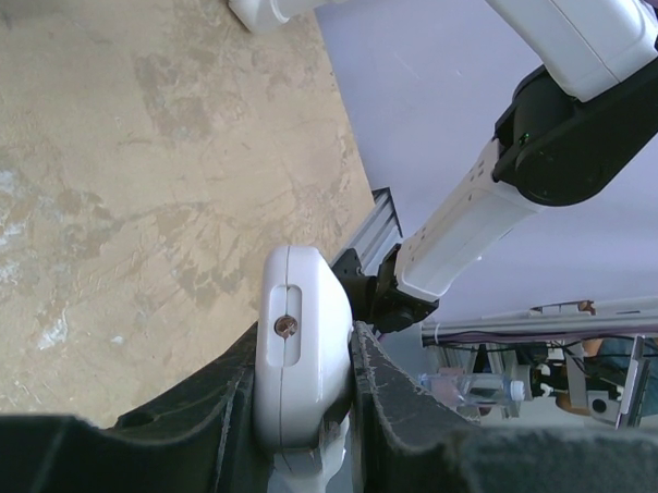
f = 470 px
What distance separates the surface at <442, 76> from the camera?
726 millimeters
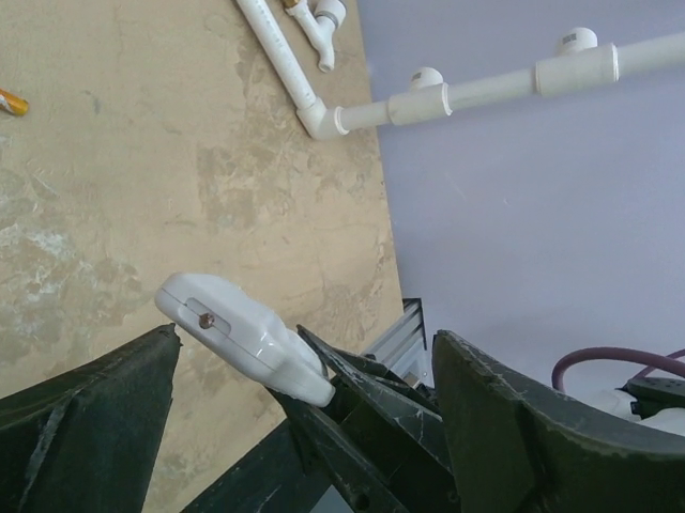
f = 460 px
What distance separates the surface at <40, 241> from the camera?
295 millimeters
